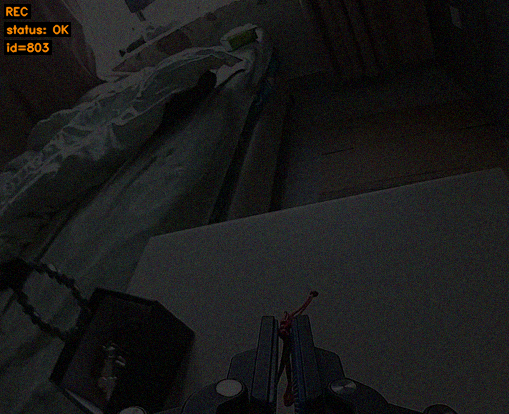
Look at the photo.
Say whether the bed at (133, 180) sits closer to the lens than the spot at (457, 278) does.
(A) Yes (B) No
(B) No

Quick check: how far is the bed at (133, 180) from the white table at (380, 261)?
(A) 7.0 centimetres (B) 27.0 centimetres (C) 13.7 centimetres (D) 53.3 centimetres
(D) 53.3 centimetres

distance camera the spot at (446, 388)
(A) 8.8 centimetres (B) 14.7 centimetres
(B) 14.7 centimetres

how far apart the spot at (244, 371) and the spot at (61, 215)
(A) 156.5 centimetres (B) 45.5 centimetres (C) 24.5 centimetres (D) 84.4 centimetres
(D) 84.4 centimetres

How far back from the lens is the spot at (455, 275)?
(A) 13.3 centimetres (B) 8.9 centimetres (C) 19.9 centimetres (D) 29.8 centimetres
(C) 19.9 centimetres

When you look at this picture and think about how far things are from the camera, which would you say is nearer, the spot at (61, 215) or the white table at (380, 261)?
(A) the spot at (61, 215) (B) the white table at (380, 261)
(B) the white table at (380, 261)

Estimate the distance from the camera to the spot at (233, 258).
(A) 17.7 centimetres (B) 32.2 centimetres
(B) 32.2 centimetres

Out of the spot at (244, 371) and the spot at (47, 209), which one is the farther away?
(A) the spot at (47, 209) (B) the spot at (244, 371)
(A) the spot at (47, 209)

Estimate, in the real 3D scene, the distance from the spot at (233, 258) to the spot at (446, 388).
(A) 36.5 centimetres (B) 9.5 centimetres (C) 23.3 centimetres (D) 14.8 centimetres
(C) 23.3 centimetres

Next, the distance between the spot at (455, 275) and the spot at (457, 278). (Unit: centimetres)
0.3 centimetres

